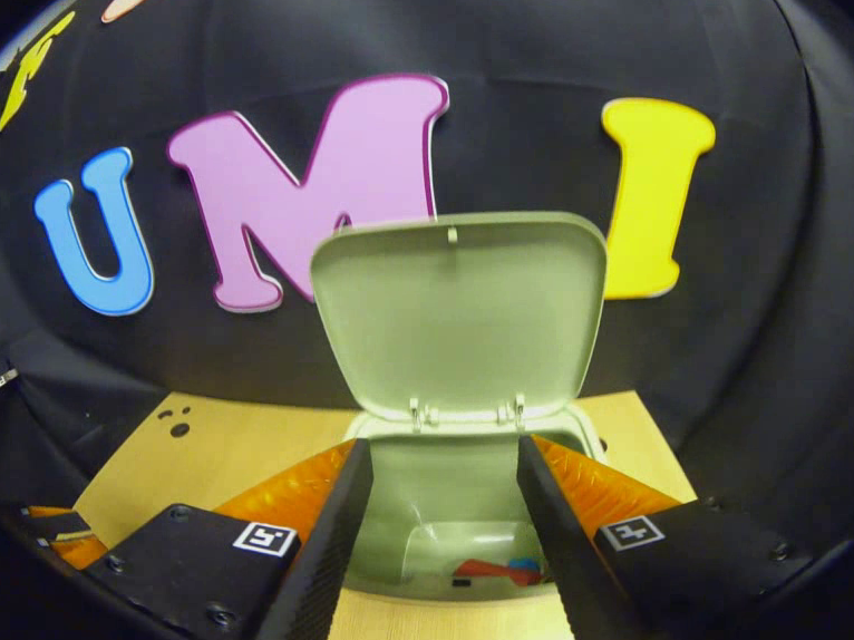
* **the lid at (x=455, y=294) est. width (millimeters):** 193
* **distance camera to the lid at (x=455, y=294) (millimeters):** 228
